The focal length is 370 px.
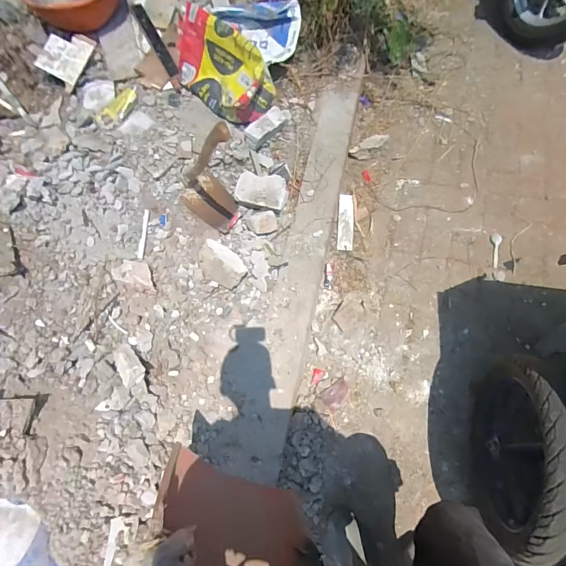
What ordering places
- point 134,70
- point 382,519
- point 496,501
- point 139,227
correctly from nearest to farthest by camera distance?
point 496,501
point 382,519
point 139,227
point 134,70

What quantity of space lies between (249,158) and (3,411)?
122.7cm

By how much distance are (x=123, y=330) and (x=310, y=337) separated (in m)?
0.669

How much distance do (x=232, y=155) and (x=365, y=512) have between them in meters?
1.408

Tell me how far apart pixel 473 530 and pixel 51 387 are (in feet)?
3.949

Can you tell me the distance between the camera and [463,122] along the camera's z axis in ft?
5.273

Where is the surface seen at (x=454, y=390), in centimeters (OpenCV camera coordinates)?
(58.1, 36.6, 124.5)

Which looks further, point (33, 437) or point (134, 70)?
point (134, 70)

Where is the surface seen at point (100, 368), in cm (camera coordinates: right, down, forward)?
(-59.6, 27.8, 119.9)

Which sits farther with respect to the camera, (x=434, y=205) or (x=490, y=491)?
(x=434, y=205)

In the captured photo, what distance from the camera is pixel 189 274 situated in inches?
55.71

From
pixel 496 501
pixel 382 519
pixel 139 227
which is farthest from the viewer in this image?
pixel 139 227

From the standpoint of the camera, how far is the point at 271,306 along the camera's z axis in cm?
132.0

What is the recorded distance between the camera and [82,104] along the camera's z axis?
1.575 meters

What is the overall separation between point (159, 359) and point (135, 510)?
44.9cm

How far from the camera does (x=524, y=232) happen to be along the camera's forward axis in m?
1.405

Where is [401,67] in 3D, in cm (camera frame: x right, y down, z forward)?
(56.2, -102.1, 174.3)

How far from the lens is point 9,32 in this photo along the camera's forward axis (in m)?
1.700

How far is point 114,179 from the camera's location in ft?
4.842

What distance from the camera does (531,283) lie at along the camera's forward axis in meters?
1.329

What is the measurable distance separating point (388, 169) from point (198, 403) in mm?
1214

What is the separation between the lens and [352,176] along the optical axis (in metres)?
1.597

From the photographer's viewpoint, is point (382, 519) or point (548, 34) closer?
point (382, 519)
